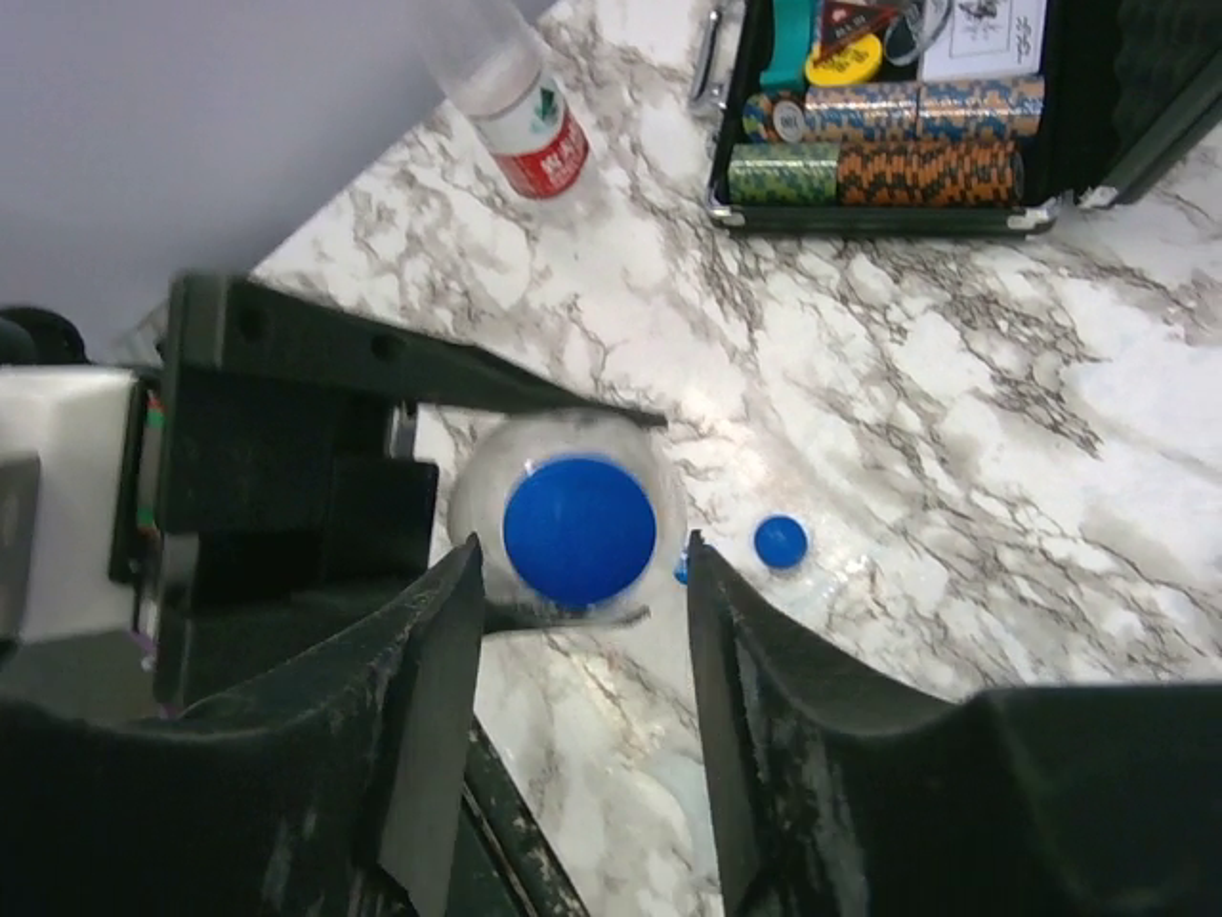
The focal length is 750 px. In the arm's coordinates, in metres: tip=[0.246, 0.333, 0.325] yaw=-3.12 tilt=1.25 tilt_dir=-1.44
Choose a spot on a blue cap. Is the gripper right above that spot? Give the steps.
Blue cap: at (581, 533)
Where the gripper would land: (585, 561)
Gap right in the image: about 0.003 m
Gap up in the image: about 0.003 m
Image right, in the arm's axes = (cos(yaw), sin(yaw)) = (cos(-3.12), sin(-3.12)) = (-1.000, -0.022)
Image up, in the arm's axes = (-sin(yaw), cos(yaw)) = (0.022, -1.000)
Move = gap right * image right + gap up * image up = 0.003 * (-1.000, -0.022) + 0.003 * (0.022, -1.000) = (-0.003, -0.003) m
Goal = tip + move = (0.246, 0.333) + (-0.003, -0.003) = (0.243, 0.330) m
Length of the move = sqrt((-0.003)^2 + (-0.003)^2) = 0.004 m
Lined up (within 0.02 m)? 0.004 < 0.02, so yes
